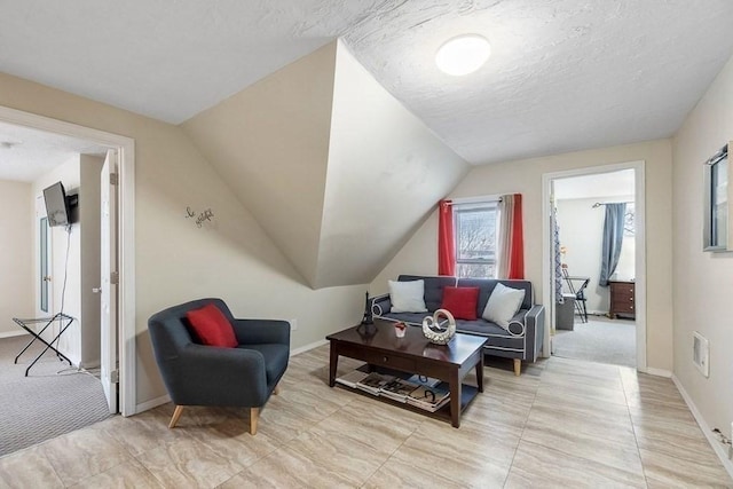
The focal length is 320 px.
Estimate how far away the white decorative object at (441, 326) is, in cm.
272.7
